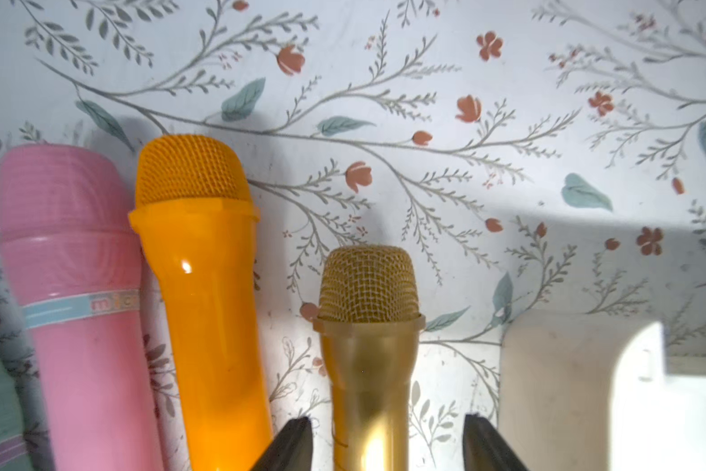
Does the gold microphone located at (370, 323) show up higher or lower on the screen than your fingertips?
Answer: Higher.
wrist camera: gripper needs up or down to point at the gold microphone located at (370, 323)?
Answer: Up.
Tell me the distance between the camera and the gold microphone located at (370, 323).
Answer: 4.6 in.
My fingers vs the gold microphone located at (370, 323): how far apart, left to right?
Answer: 0.2 in left.
